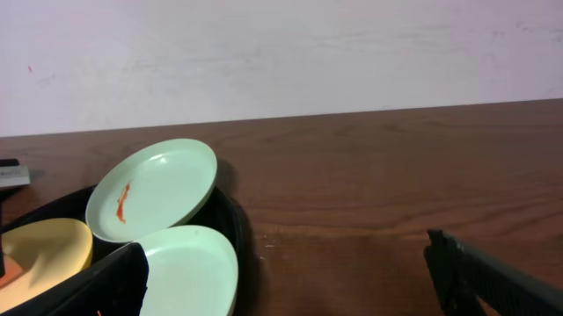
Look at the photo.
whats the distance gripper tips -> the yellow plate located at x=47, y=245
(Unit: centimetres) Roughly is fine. 39 cm
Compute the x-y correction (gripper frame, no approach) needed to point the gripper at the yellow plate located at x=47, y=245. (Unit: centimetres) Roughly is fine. 29 cm left / 18 cm down
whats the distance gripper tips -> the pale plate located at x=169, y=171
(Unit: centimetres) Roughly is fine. 37 cm
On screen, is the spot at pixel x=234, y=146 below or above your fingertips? above
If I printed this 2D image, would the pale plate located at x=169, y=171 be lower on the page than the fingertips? no
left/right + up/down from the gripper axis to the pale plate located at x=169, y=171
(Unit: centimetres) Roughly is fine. 17 cm left / 13 cm down
